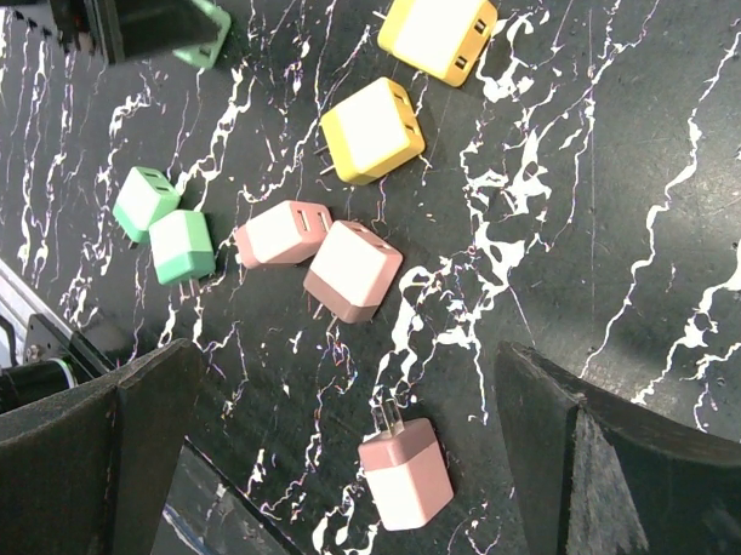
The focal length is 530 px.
the pink plug seen at x=278, y=240 distance along gripper axis: 5.1 in
the yellow plug seen at x=371, y=129 distance (gripper tips): 6.3 in
lateral move to align with the green cube-shaped plastic plug seen at x=146, y=199: left by 6.2 in
